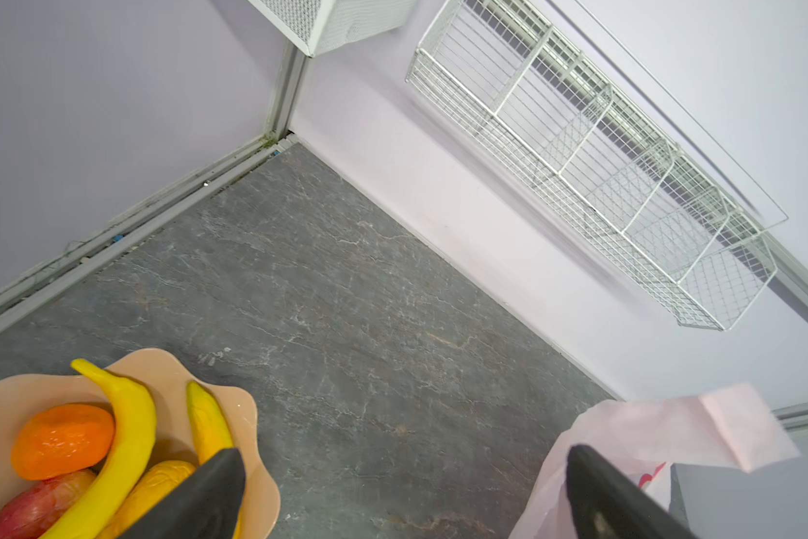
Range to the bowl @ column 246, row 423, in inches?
Estimated at 13.0 inches.
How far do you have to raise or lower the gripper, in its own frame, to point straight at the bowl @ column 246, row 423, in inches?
For the arm to point straight at the bowl @ column 246, row 423, its up/down shift in the gripper's own frame is 7.1 inches down.
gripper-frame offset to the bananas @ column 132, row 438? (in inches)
In the end effector's own frame, reaching the bananas @ column 132, row 438 takes a move of 8.7 inches to the left, 5.8 inches down and 5.2 inches forward.
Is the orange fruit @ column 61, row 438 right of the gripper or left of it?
Left, no doubt.
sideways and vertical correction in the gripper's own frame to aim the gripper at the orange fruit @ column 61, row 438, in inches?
Move 9.8 inches to the left and 4.8 inches down.
